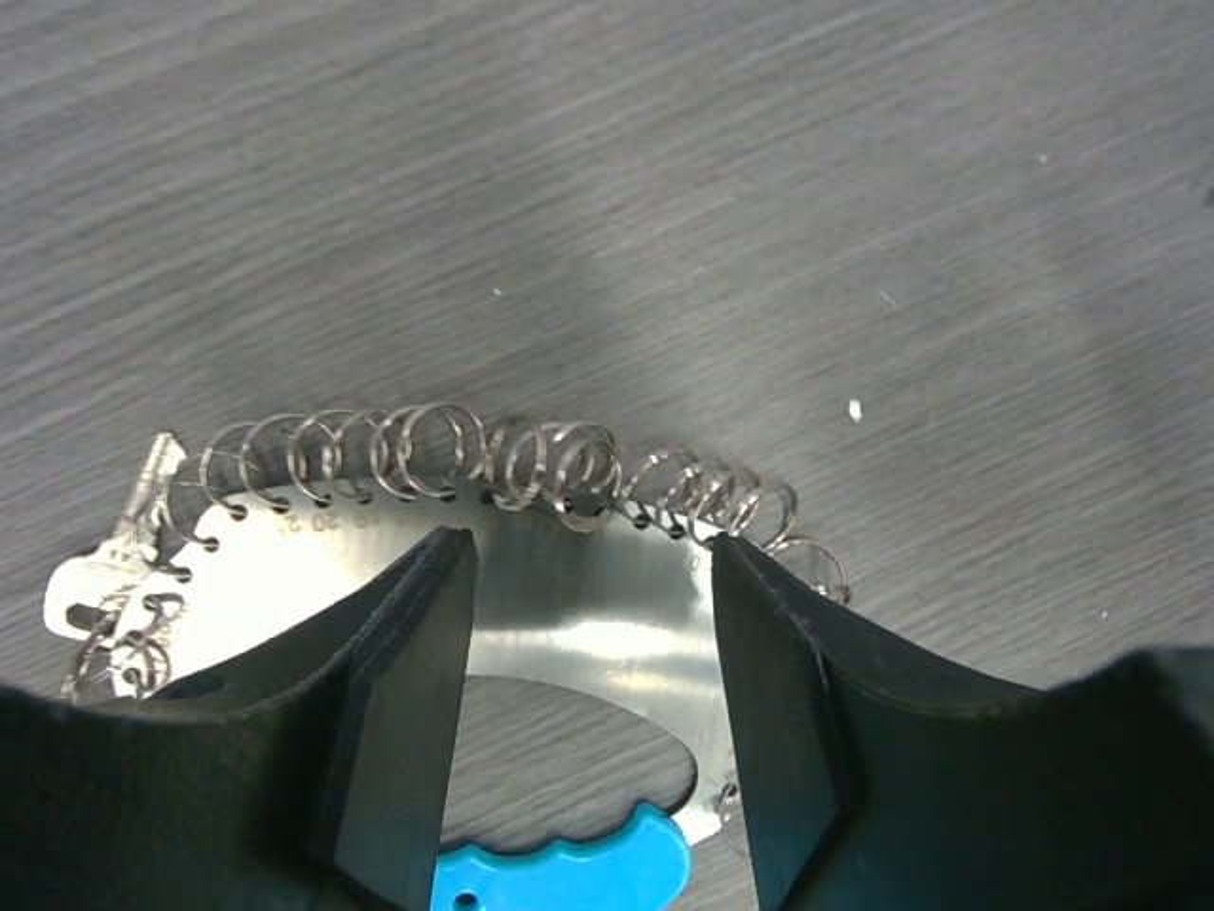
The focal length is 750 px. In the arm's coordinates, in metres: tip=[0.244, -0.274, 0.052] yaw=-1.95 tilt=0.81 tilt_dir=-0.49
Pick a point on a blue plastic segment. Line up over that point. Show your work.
Blue plastic segment: at (634, 872)
Spot straight below the gripper: (575, 522)
Offset right in the image ≈ 0.015 m
Offset up in the image ≈ -0.095 m
Image right, in the arm's axes = (cos(yaw), sin(yaw)) = (cos(-1.95), sin(-1.95)) = (-0.370, -0.929)
Image up, in the arm's axes = (-sin(yaw), cos(yaw)) = (0.929, -0.370)
Move = offset right × image right + offset up × image up = 0.015 × (-0.370, -0.929) + (-0.095) × (0.929, -0.370) = (-0.094, 0.021) m
Target = tip + move = (0.244, -0.274) + (-0.094, 0.021) = (0.150, -0.253) m
Distance to move = √((-0.094)² + 0.021²) = 0.096 m
Lined up to begin with (within 0.02 m)? 0.096 ≥ 0.02, so no
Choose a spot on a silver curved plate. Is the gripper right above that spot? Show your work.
Silver curved plate: at (600, 615)
Spot straight below the gripper: (575, 522)
Offset right in the image ≈ 0.006 m
Offset up in the image ≈ -0.024 m
Image right, in the arm's axes = (cos(yaw), sin(yaw)) = (cos(-1.95), sin(-1.95)) = (-0.370, -0.929)
Image up, in the arm's axes = (-sin(yaw), cos(yaw)) = (0.929, -0.370)
Move = offset right × image right + offset up × image up = 0.006 × (-0.370, -0.929) + (-0.024) × (0.929, -0.370) = (-0.025, 0.003) m
Target = tip + move = (0.244, -0.274) + (-0.025, 0.003) = (0.219, -0.271) m
Distance to move = √((-0.025)² + 0.003²) = 0.025 m
Lined up (within 0.02 m)? 0.025 ≥ 0.02, so no
